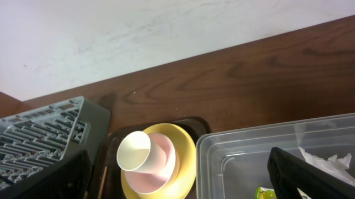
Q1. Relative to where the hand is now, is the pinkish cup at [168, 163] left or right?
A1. In the photo, the pinkish cup at [168, 163] is found to the left of the gripper.

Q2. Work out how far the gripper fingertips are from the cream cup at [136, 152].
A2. From the fingertips, the distance to the cream cup at [136, 152] comes to 26.7 centimetres.

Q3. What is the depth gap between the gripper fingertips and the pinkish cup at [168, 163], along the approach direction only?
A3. The axial distance from the jaws to the pinkish cup at [168, 163] is 20.0 centimetres.

